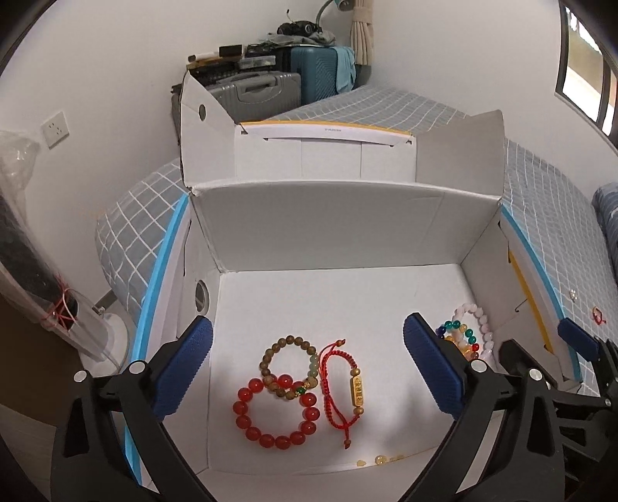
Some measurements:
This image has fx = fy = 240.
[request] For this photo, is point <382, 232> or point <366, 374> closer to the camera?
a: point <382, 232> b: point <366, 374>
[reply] b: point <366, 374>
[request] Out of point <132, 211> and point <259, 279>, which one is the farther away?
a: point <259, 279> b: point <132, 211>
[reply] b: point <132, 211>
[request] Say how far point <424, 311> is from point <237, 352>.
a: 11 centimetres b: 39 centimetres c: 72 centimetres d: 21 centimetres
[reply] d: 21 centimetres
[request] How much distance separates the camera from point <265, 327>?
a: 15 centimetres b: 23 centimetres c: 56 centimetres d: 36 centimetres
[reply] b: 23 centimetres
